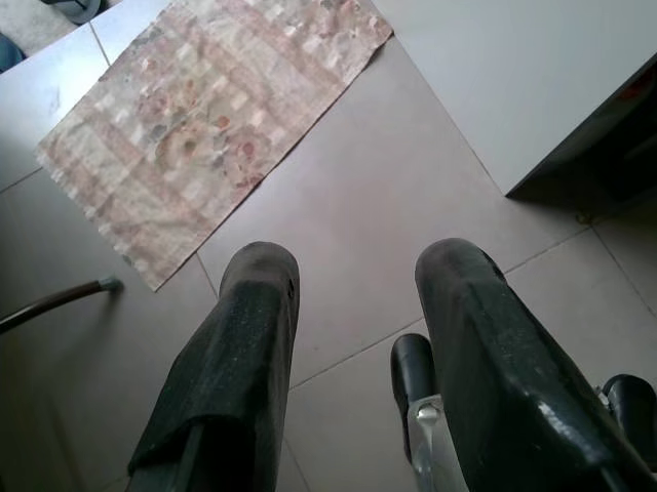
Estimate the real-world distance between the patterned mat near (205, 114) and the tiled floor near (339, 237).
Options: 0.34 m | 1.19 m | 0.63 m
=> 0.34 m
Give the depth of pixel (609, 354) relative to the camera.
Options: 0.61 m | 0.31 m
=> 0.61 m
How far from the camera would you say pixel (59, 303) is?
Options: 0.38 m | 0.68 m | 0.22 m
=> 0.68 m
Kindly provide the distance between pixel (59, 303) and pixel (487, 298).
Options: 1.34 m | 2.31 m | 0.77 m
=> 0.77 m
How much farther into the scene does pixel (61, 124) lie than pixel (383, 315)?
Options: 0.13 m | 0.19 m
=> 0.13 m
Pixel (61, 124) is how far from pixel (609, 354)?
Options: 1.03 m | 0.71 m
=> 1.03 m
